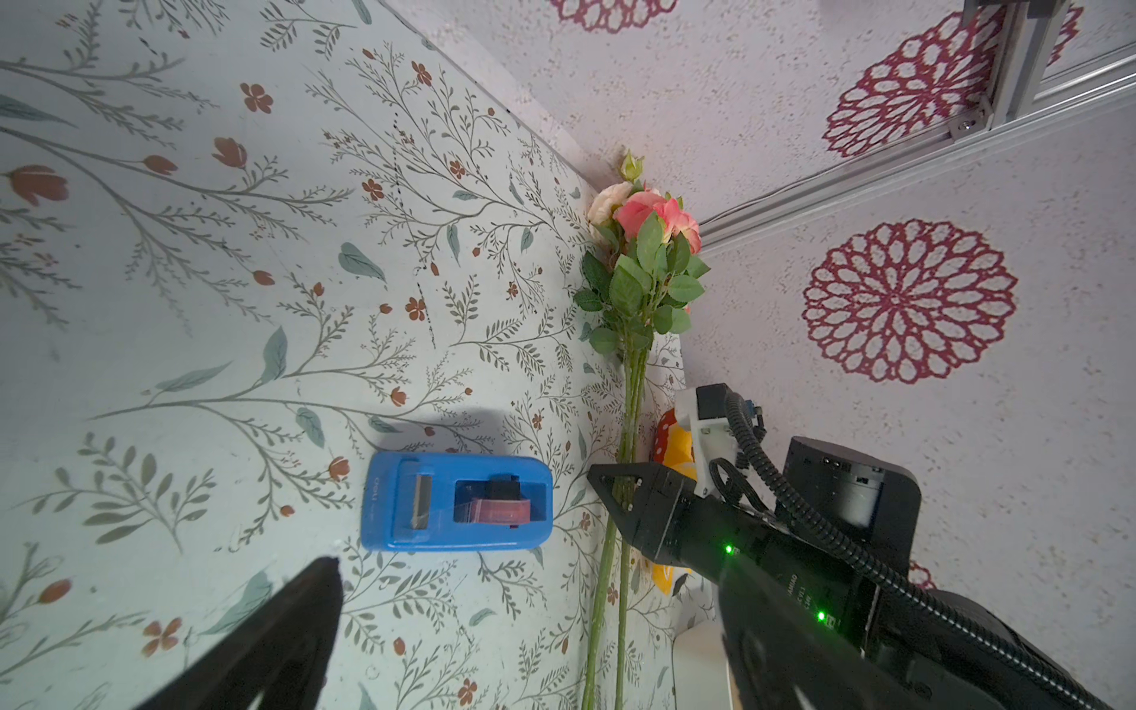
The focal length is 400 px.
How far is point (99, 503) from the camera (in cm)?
15.2
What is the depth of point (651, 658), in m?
0.404
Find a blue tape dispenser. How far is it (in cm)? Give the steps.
Pixel: (454, 501)
Edges: (362, 501), (552, 508)
Apparent size = √((552 - 362)² + (508 - 501)²) = 190 px
Actual size ≈ 11.5 cm
Depth = focal length × actual size / apparent size = 400 × 11.5 / 190 = 24.2 cm
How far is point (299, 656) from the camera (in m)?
0.078
